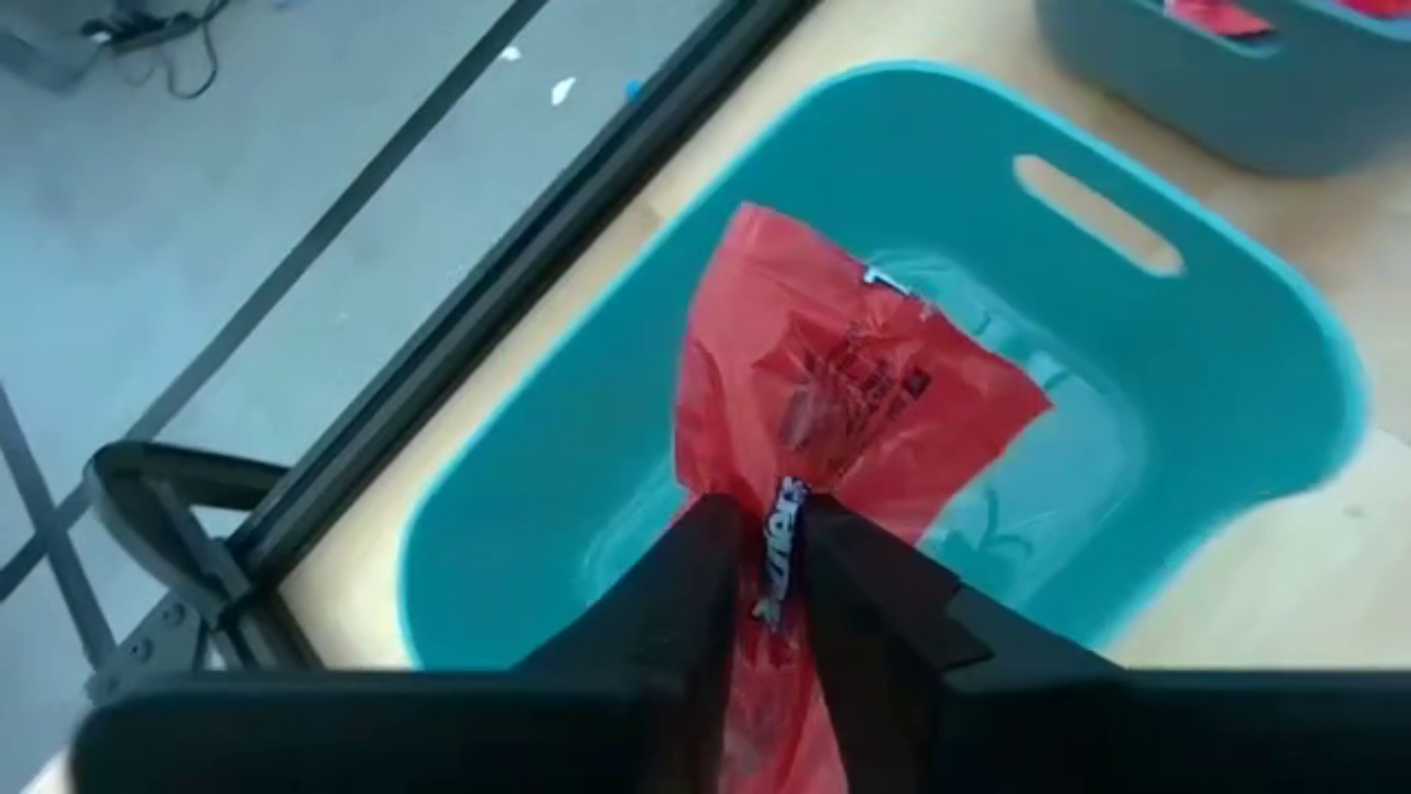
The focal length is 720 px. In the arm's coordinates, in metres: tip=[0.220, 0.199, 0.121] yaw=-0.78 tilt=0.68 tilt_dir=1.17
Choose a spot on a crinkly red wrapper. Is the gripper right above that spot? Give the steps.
Crinkly red wrapper: at (849, 398)
Spot straight below the gripper: (777, 530)
Offset right in the image ≈ 0.013 m
Offset up in the image ≈ 0.018 m
Image right, in the arm's axes = (cos(yaw), sin(yaw)) = (cos(-0.78), sin(-0.78)) = (0.711, -0.703)
Image up, in the arm's axes = (-sin(yaw), cos(yaw)) = (0.703, 0.711)
Move = offset right * image right + offset up * image up = 0.013 * (0.711, -0.703) + 0.018 * (0.703, 0.711) = (0.022, 0.004) m
New position = tip + move = (0.220, 0.199) + (0.022, 0.004) = (0.242, 0.203) m
Length of the move = sqrt(0.022^2 + 0.004^2) = 0.022 m
Lined up (within 0.02 m)? 0.022 >= 0.02, so no
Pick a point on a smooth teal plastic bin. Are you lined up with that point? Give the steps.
Smooth teal plastic bin: at (552, 477)
Spot straight below the gripper: (777, 530)
Offset right in the image ≈ -0.086 m
Offset up in the image ≈ 0.027 m
Image right, in the arm's axes = (cos(yaw), sin(yaw)) = (cos(-0.78), sin(-0.78)) = (0.711, -0.703)
Image up, in the arm's axes = (-sin(yaw), cos(yaw)) = (0.703, 0.711)
Move = offset right * image right + offset up * image up = -0.086 * (0.711, -0.703) + 0.027 * (0.703, 0.711) = (-0.042, 0.080) m
New position = tip + move = (0.220, 0.199) + (-0.042, 0.080) = (0.178, 0.279) m
Length of the move = sqrt((-0.042)^2 + 0.080^2) = 0.090 m
Lined up (within 0.02 m)? 0.090 >= 0.02, so no
